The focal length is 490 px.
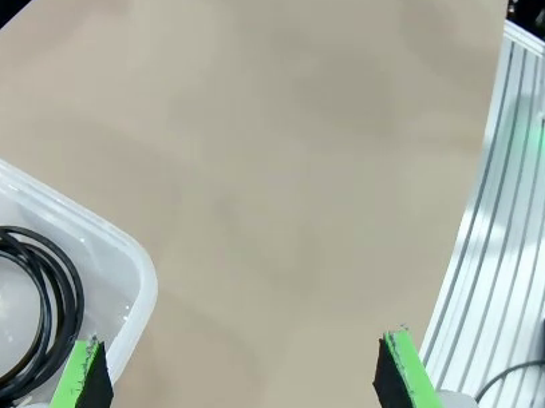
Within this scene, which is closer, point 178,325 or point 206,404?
point 206,404

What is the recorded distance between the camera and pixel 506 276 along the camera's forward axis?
0.639 metres

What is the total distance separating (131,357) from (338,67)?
398mm

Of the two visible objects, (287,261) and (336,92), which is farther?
(336,92)

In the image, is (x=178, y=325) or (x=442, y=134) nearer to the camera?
(x=178, y=325)

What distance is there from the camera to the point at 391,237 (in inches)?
18.62

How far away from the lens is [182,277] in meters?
0.426

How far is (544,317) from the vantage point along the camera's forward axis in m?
0.620

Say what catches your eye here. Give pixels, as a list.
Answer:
- clear plastic bin (129,274)

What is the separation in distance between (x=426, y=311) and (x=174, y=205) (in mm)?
263

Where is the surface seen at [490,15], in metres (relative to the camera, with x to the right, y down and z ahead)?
(0.346, -0.296, 0.672)

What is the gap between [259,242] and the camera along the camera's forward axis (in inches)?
17.75

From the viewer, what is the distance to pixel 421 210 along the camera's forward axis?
0.492 meters

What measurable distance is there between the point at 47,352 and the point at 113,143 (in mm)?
225

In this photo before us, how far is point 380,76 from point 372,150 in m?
0.113

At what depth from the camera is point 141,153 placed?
0.476m

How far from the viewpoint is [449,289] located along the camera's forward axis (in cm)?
61.4

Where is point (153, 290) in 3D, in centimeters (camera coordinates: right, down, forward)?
(-7.8, 5.7, 30.7)
